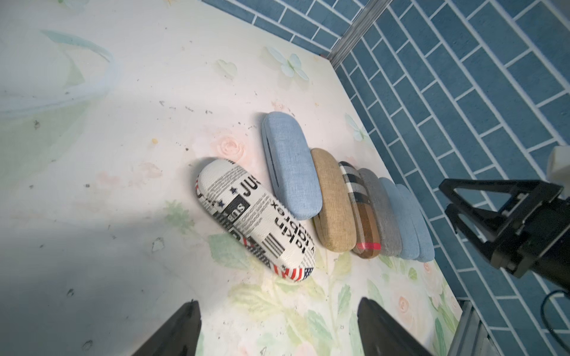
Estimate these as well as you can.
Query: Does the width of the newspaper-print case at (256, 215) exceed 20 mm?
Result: yes
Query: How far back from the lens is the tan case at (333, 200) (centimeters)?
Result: approx. 28.3 cm
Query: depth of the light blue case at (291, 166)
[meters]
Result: approx. 0.261 m
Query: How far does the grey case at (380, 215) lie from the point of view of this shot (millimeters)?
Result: approx. 344 mm
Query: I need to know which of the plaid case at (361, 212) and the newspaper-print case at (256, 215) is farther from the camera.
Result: the plaid case
